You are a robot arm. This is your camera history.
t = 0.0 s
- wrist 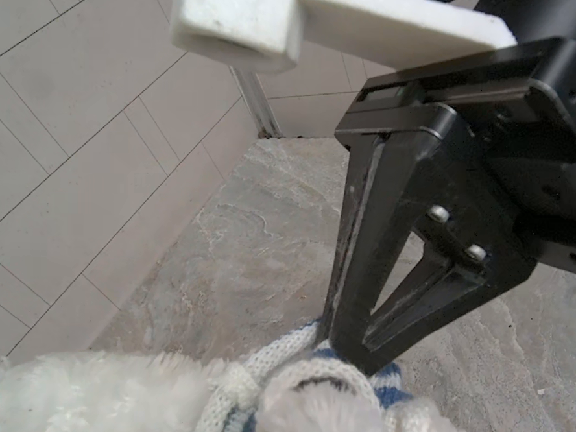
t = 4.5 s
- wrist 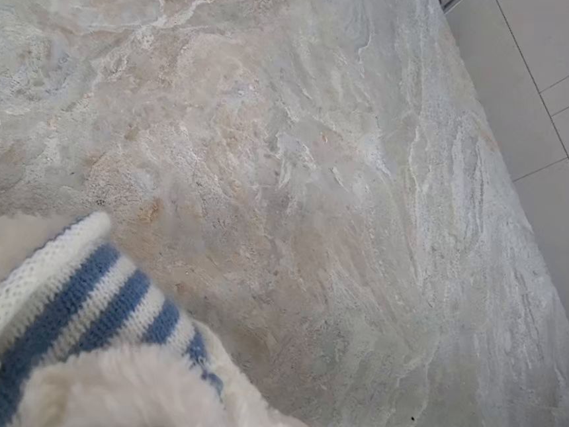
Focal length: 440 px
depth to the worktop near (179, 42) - 415 millimetres
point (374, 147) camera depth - 543 millimetres
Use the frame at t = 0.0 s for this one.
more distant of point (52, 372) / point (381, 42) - Point (52, 372)
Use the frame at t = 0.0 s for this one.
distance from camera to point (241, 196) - 812 millimetres
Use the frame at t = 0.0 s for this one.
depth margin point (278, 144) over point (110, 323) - 187 millimetres
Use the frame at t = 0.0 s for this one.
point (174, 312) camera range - 658 millimetres
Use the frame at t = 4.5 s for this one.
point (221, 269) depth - 352 millimetres
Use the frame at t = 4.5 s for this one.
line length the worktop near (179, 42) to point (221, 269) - 210 millimetres
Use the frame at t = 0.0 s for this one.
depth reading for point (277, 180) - 802 millimetres
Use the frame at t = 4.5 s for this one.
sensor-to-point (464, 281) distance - 553 millimetres
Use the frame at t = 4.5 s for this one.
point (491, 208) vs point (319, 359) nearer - Point (319, 359)
